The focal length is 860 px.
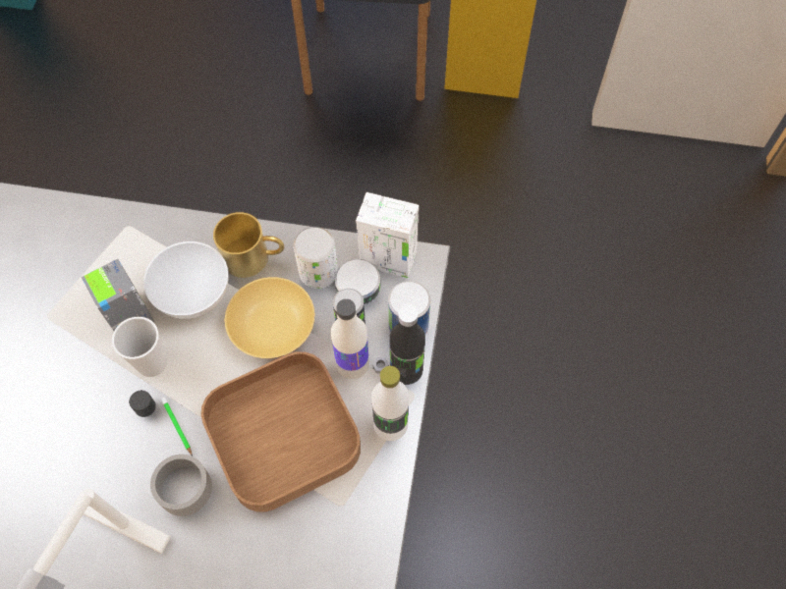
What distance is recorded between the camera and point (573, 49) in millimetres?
3009

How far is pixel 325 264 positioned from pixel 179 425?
1.251ft

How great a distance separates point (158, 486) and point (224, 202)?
4.721 feet

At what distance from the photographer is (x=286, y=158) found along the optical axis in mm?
2803

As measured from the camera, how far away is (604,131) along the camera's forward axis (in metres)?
2.847

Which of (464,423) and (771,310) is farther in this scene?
(771,310)

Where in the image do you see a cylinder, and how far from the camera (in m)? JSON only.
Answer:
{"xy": [141, 403], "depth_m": 1.485}

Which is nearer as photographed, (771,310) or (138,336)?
(138,336)

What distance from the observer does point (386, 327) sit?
1.589m

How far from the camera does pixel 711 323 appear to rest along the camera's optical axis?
8.286 feet

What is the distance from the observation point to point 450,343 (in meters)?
2.501

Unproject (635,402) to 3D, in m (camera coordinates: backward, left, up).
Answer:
(-2.415, -0.680, -0.305)

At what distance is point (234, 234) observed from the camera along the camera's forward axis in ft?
5.422

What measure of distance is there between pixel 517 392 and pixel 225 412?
1.127m

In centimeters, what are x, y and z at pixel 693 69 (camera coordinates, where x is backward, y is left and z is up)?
(-255.6, -89.2, 67.0)

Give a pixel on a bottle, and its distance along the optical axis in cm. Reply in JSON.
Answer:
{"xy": [408, 346], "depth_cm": 140.0}

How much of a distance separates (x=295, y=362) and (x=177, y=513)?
12.78 inches

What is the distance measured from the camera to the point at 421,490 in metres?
2.305

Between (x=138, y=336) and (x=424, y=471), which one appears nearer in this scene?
(x=138, y=336)
